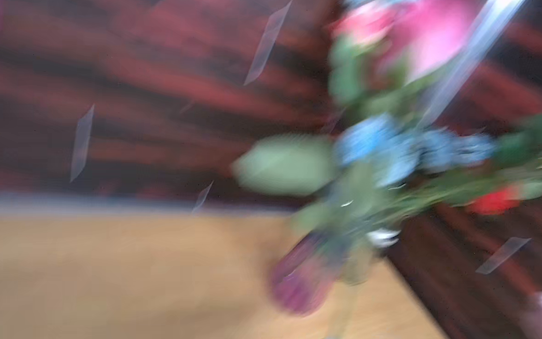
What's the camera's distance to the surface at x=412, y=46, in millimetres? Answer in a sentence.
Answer: The surface at x=412, y=46 sits about 216mm away.
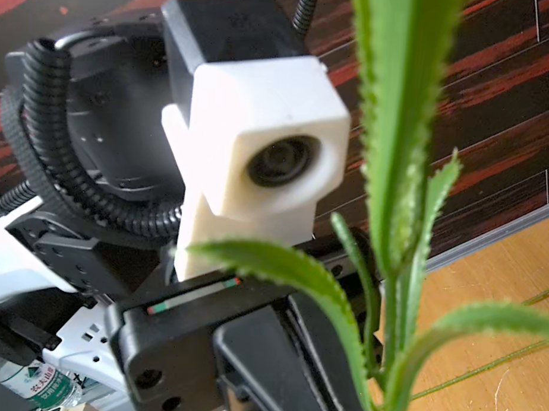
What's the camera's distance to the surface at x=513, y=387, in millimetres? Answer in a sentence.
Answer: The surface at x=513, y=387 sits about 452mm away.
